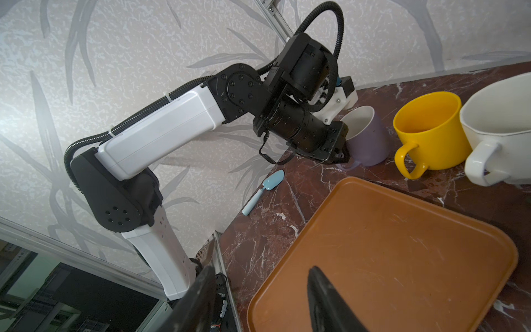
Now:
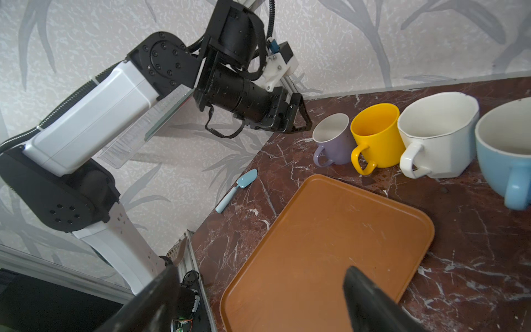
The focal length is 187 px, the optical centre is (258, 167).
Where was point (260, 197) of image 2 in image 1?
[287, 201]
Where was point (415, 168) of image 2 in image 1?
[486, 173]
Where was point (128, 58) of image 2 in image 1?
moved
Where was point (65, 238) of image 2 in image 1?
[108, 236]
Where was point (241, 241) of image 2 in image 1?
[268, 247]
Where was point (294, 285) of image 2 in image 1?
hidden
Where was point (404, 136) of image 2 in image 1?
[470, 132]
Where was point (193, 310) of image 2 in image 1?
[221, 315]
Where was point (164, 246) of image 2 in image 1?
[194, 246]
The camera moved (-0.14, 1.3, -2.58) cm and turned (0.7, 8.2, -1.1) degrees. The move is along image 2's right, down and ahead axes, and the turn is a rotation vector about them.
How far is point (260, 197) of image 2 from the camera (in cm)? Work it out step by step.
Same point in image 1: (287, 201)
Lens distortion: small
Corrected for the turn = (287, 201) rotated by (-0.7, -8.2, 1.1) degrees = (259, 203)
Parallax in y = 203 − 197 = 6 px, too small to triangulate
Depth by eye ≈ 59.4 cm
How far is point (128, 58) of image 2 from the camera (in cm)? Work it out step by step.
Same point in image 1: it moved, so can't triangulate
Depth by eye ≈ 22.7 cm
